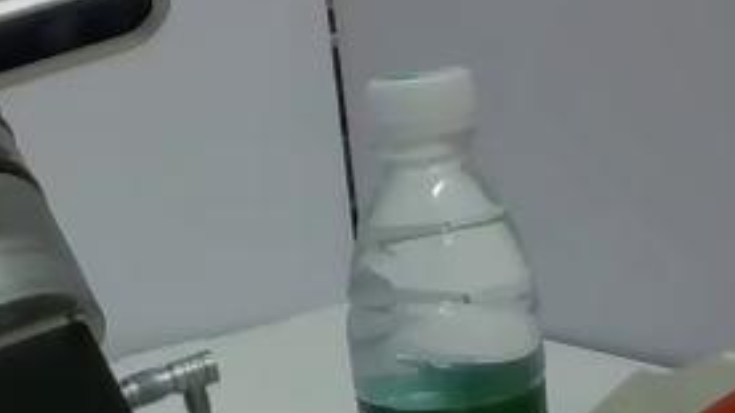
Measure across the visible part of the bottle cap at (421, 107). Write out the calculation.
Physical size ≈ 3.1 cm
Edges: (371, 116), (476, 98)
Apparent size = √((476 − 371)² + (116 − 98)²) = 107 px
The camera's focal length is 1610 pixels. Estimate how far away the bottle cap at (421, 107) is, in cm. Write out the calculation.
Distance = focal length × physical size / apparent size = 1610 × 3.1 / 107 = 46.6 cm
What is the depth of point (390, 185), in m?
0.488
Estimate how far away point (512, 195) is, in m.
0.871
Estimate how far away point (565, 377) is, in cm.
80.0
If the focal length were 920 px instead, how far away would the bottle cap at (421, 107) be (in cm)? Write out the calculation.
Distance = focal length × physical size / apparent size = 920 × 3.1 / 107 = 26.7 cm
